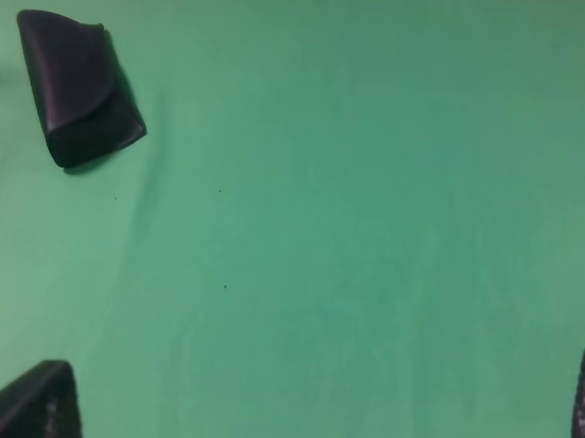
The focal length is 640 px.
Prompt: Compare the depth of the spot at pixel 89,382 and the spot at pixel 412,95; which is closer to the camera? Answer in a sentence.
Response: Of the spot at pixel 89,382 and the spot at pixel 412,95, the camera is closer to the spot at pixel 89,382.

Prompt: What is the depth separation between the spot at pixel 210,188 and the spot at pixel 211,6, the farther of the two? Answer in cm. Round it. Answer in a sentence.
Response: The offset in depth of the spot at pixel 211,6 relative to the spot at pixel 210,188 is 14 cm.

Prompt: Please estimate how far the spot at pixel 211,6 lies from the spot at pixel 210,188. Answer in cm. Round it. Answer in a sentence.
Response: The direct distance between the spot at pixel 211,6 and the spot at pixel 210,188 works out to 23 cm.

